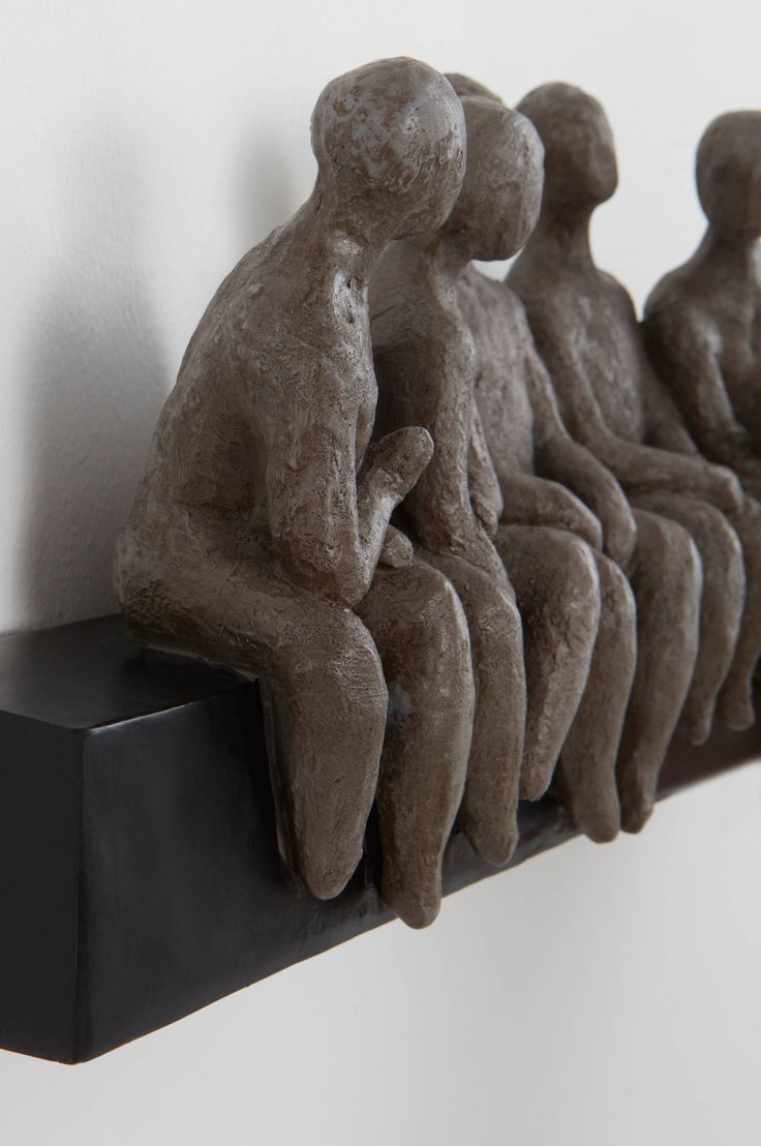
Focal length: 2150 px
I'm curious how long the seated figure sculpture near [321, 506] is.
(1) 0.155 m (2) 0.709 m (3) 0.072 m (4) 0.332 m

1

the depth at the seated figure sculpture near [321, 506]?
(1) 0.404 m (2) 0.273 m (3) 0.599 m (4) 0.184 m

1

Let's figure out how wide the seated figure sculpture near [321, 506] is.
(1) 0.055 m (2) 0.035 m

1

